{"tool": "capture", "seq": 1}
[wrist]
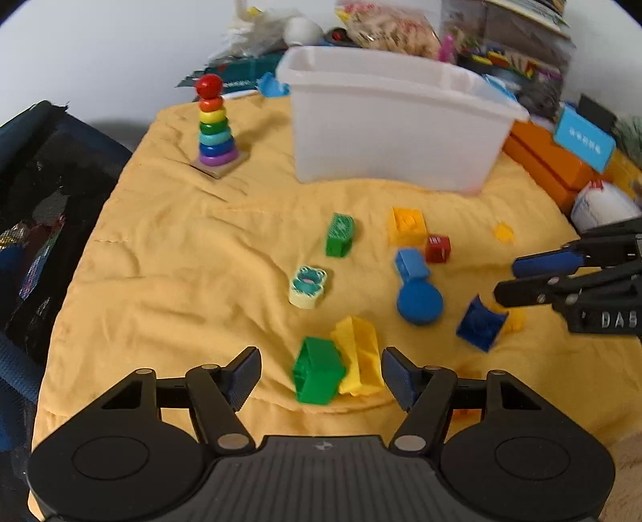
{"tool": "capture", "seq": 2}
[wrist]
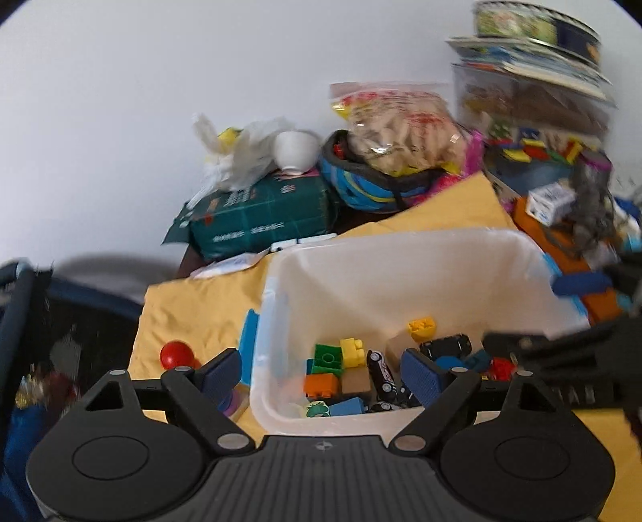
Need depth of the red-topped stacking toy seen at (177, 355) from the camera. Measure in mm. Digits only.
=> 230
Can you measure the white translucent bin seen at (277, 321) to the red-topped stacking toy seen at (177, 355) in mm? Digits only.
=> 93
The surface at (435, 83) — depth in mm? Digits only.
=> 521
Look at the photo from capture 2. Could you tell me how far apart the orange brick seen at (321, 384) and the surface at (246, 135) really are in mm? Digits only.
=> 433
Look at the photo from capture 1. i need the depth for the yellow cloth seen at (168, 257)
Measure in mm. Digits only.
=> 248
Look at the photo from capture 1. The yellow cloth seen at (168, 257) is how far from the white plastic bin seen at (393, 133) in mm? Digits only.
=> 251
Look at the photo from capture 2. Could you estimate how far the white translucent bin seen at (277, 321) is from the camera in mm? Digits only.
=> 235
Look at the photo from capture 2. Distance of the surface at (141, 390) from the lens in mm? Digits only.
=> 79
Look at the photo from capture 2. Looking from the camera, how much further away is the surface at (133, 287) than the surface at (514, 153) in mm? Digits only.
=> 412
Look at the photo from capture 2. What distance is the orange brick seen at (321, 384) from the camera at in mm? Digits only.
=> 287
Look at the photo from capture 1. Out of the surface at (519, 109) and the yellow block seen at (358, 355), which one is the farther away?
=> surface at (519, 109)
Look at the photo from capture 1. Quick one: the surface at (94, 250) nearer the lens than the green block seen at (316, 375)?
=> no
